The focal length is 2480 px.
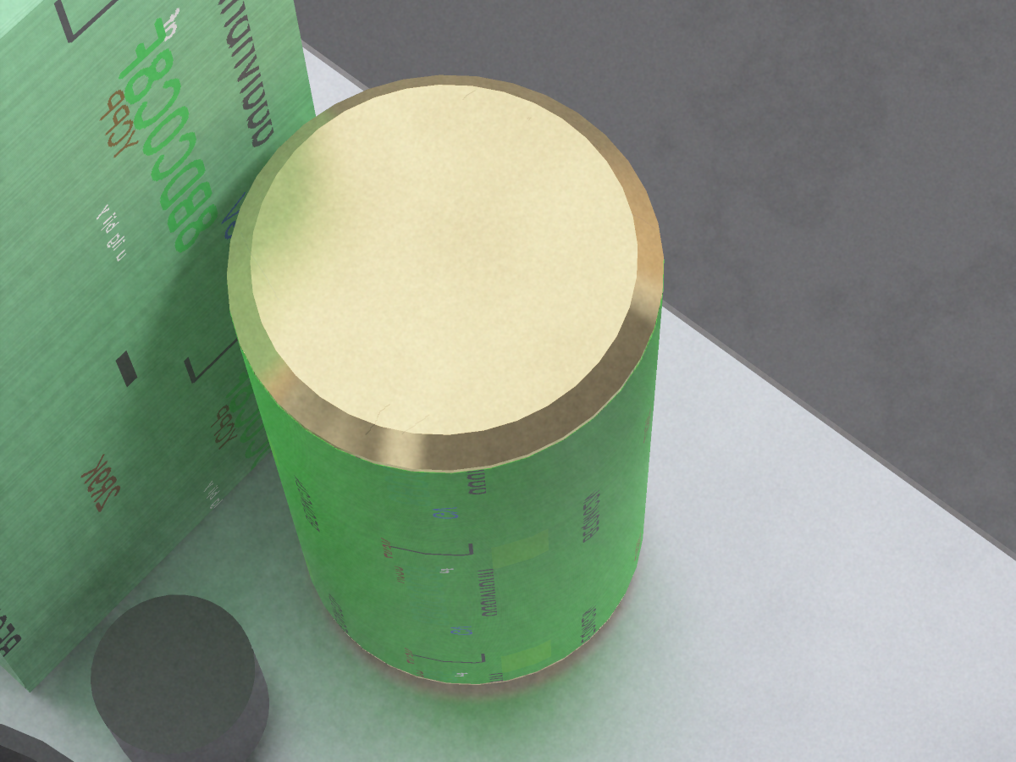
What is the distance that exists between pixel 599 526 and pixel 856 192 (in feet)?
2.74

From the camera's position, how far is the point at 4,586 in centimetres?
42.9

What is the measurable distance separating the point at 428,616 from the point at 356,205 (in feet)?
0.29

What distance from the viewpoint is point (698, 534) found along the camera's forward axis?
481mm

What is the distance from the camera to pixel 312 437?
14.43 inches

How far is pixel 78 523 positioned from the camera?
1.432ft

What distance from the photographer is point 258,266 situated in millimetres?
371

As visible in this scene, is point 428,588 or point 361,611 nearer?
point 428,588

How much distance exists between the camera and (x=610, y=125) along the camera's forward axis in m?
1.25

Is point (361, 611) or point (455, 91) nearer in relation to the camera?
point (455, 91)

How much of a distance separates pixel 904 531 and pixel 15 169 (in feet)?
0.69

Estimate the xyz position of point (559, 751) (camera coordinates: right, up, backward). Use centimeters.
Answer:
(1.0, -6.9, -46.5)

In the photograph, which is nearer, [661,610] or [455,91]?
[455,91]

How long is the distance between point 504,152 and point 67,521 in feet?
0.36

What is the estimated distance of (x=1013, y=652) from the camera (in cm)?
47.1

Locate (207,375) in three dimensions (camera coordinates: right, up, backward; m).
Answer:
(-0.053, 0.001, -0.439)

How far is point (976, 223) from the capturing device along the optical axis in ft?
4.00
